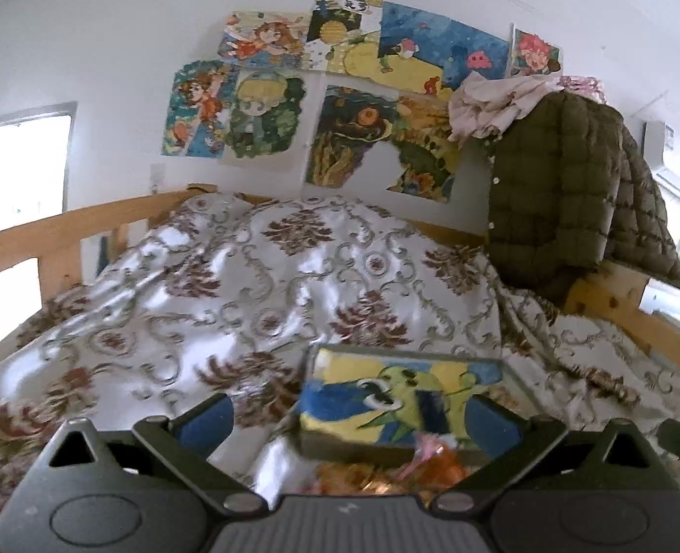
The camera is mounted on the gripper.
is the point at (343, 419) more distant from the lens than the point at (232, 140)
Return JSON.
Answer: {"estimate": false}
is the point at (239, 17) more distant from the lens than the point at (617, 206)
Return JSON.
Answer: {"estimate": true}
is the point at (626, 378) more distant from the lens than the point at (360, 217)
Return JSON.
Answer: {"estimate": false}
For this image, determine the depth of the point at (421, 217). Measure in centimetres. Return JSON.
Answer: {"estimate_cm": 130.2}
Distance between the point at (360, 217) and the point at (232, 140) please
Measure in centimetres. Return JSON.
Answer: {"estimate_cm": 60.7}
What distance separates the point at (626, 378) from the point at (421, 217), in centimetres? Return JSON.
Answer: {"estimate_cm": 93.5}
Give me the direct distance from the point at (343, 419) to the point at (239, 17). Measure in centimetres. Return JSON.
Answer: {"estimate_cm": 136.8}
